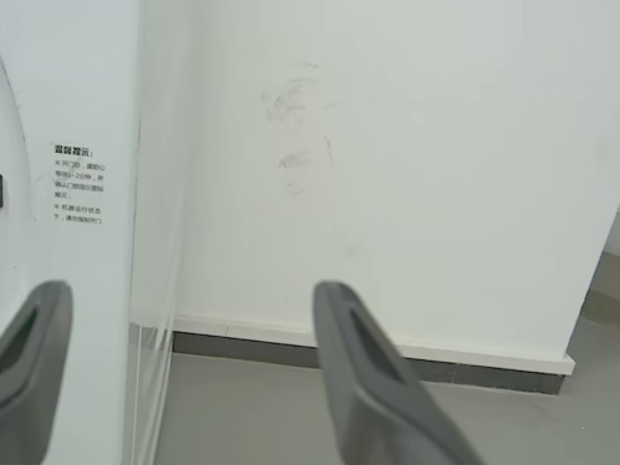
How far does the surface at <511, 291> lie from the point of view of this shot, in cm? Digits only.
108.3
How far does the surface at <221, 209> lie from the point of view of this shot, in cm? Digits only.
99.9
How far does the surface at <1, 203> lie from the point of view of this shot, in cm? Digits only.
35.8
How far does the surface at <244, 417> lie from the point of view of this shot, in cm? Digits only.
94.4
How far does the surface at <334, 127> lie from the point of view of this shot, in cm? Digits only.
96.9
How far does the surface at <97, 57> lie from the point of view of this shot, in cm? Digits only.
31.8
